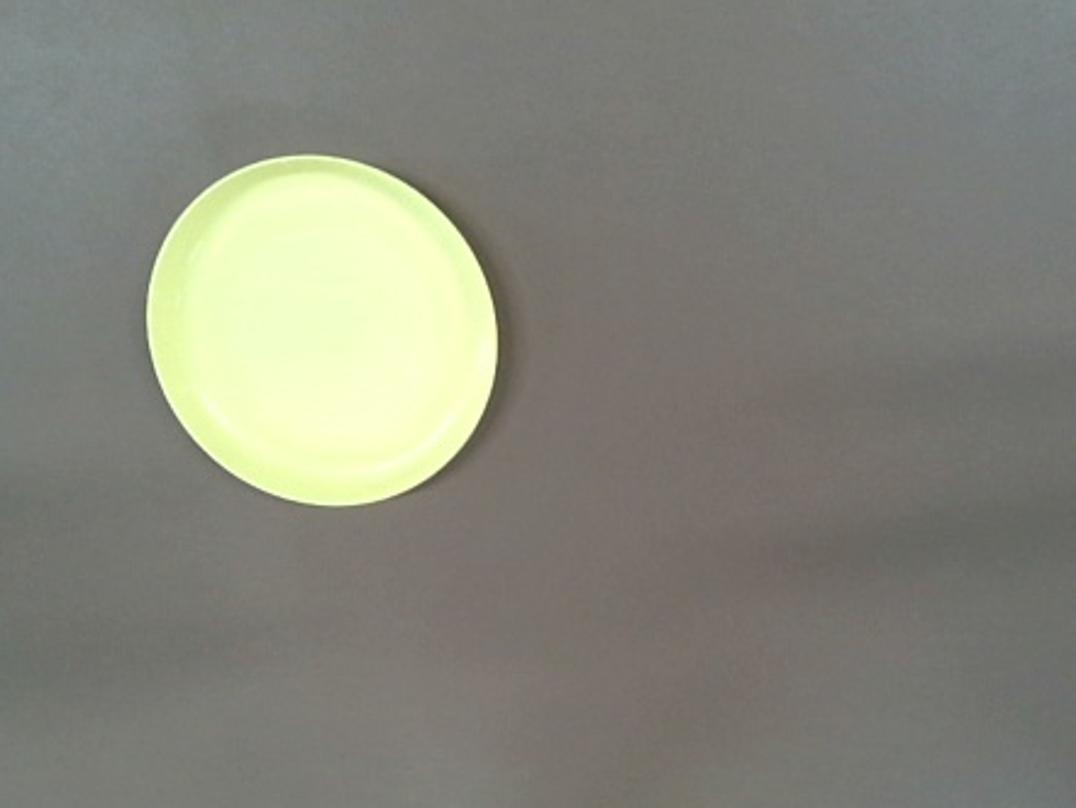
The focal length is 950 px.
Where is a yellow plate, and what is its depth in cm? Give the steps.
Position in the image: (323, 345)
Opposite edges: (322, 157), (322, 504)
Span in the image = 504 - 157 = 347 px
Actual span ≈ 18.4 cm
Distance from the camera = focal length × actual span / span in the image = 950 × 18.4 / 347 = 50.4 cm
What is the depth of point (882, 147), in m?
0.484
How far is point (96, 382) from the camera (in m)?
0.522
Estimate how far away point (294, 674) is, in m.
0.593
